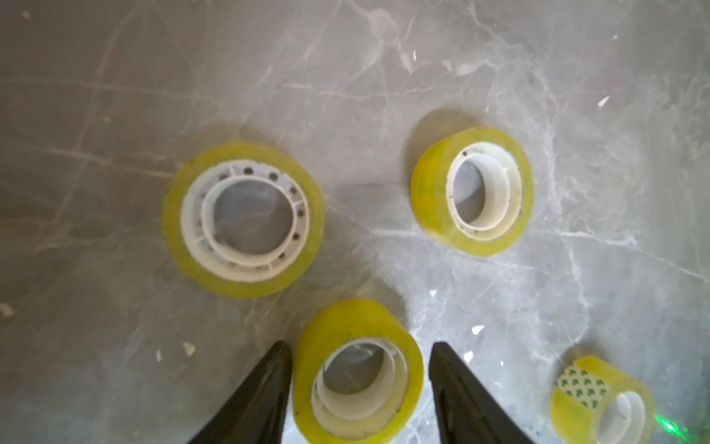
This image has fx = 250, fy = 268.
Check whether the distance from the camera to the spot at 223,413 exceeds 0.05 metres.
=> yep
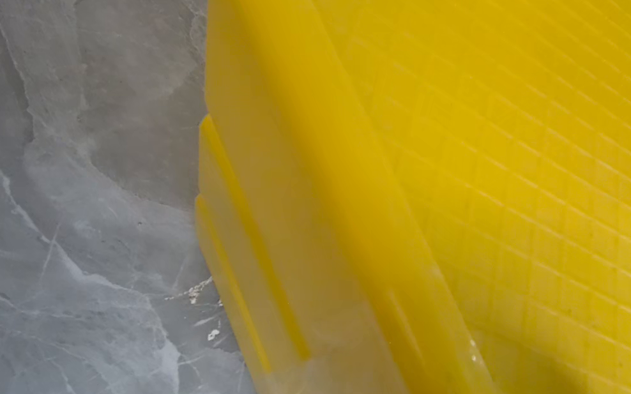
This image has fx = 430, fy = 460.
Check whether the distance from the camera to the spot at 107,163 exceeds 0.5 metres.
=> nope
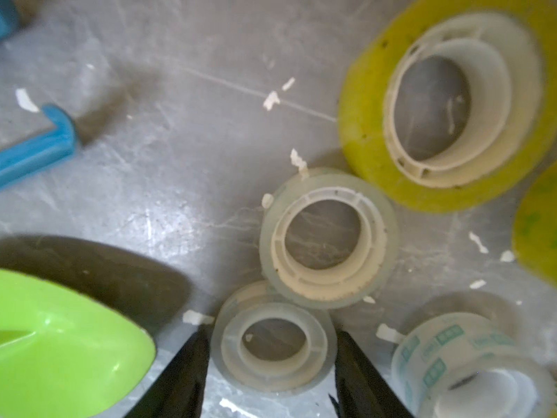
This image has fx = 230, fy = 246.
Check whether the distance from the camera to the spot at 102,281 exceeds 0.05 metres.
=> yep
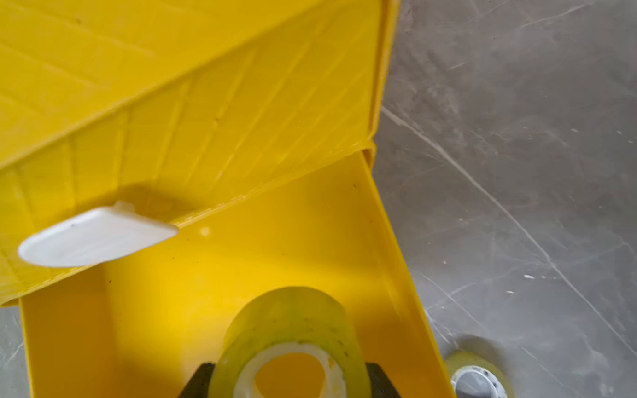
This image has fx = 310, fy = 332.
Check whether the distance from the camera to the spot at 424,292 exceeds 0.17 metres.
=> yep
